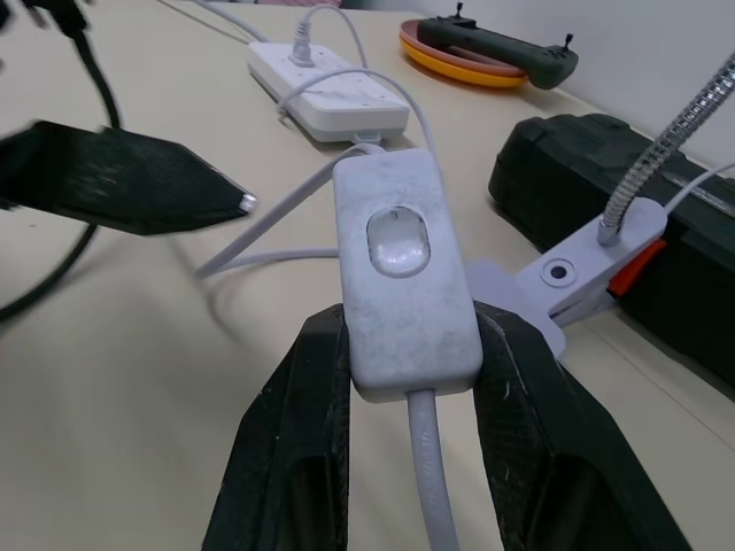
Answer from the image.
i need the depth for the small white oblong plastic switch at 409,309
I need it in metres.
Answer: 0.084 metres.
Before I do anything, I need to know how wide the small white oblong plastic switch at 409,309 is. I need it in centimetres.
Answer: 2.3 centimetres.
